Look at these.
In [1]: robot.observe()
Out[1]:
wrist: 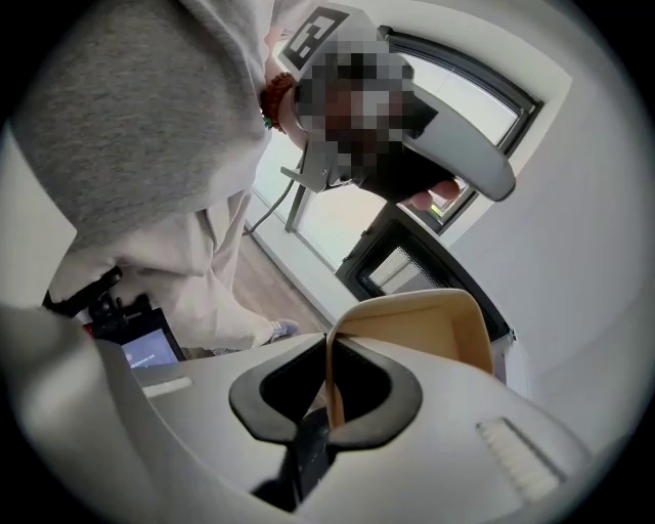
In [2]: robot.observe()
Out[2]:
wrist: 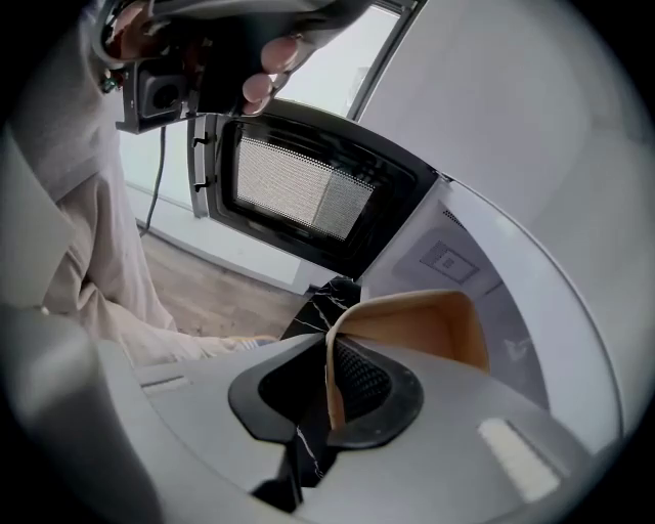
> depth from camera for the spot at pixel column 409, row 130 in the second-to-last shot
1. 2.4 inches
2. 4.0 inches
1.
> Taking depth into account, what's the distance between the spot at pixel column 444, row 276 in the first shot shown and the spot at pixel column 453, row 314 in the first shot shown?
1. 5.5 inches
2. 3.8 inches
1.
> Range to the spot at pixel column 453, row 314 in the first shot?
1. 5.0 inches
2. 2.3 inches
1.
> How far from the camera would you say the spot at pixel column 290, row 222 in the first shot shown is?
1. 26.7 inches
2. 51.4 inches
2.
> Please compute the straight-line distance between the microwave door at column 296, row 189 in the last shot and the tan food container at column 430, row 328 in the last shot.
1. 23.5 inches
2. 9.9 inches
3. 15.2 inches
2.
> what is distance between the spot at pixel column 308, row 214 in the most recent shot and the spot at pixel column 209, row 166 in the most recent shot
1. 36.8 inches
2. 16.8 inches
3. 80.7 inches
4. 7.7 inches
4.
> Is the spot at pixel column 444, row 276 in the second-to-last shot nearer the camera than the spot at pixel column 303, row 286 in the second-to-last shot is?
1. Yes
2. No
1.
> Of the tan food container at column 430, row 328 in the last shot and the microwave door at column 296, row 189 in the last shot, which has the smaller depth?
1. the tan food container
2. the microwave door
1.
